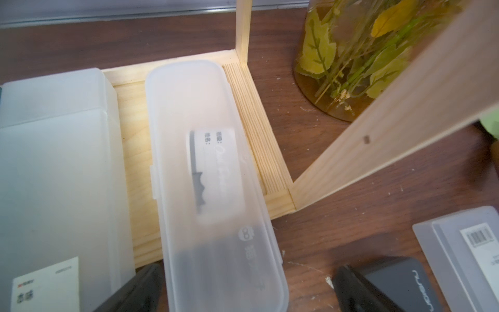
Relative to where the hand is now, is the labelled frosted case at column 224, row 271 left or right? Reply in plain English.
The side of the gripper that the labelled frosted case at column 224, row 271 is on is the left.

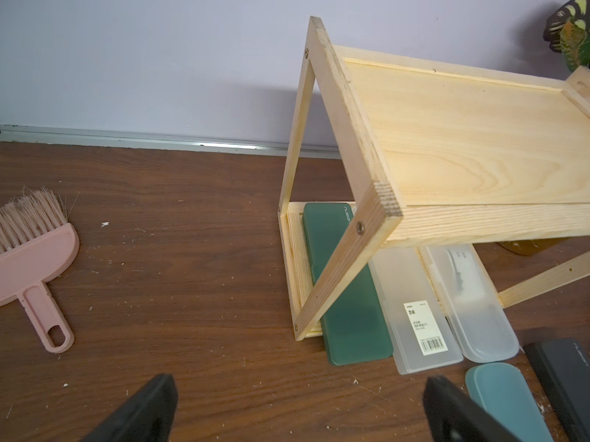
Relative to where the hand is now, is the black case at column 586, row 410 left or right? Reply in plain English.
The side of the gripper that the black case at column 586, row 410 is on is the right.

